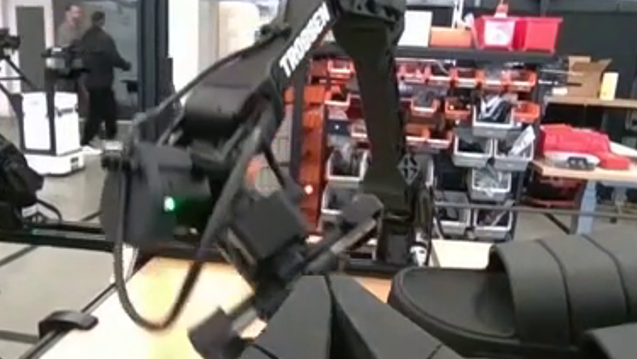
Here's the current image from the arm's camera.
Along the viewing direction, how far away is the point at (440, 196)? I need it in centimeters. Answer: around 215.7 cm
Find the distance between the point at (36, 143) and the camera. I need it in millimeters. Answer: around 3642 mm
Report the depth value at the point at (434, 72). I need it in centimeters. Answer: around 218.3 cm
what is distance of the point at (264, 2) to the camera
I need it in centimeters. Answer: around 450.6 cm
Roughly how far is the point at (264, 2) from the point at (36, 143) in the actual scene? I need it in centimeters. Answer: around 210.3 cm
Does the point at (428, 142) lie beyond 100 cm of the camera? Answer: yes
